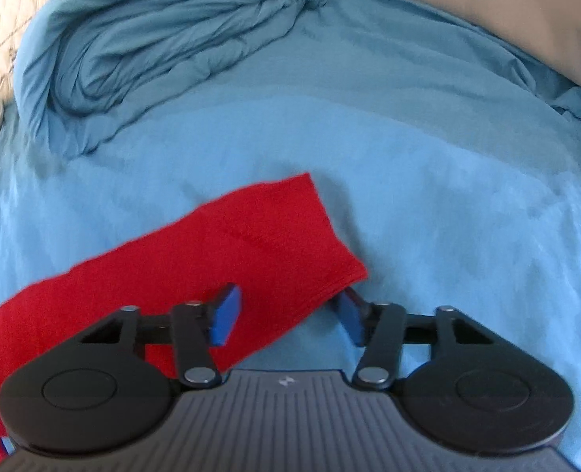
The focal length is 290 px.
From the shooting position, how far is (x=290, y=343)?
12.7 centimetres

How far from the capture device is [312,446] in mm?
41

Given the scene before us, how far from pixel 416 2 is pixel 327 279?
1.535 feet

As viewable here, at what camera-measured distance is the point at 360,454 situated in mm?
38

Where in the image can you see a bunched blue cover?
(155, 43)

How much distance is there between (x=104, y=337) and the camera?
0.244 feet

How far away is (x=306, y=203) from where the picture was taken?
15.2cm

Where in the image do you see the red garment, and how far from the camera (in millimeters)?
[241, 245], 143 millimeters

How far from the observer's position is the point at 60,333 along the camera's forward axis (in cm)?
12.0

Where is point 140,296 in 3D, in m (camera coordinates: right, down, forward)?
(-0.076, 0.030, 0.133)

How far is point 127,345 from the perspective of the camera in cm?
6.8

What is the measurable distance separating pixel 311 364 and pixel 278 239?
0.061 m

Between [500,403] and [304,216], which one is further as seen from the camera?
[304,216]

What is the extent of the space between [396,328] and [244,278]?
7.7 centimetres

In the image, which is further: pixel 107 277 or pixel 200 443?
pixel 107 277

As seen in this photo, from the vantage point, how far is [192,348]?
69mm

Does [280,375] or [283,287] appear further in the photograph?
[283,287]

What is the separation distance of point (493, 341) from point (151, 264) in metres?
0.152

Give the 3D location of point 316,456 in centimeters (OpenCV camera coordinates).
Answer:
(0.4, 3.7, 3.9)
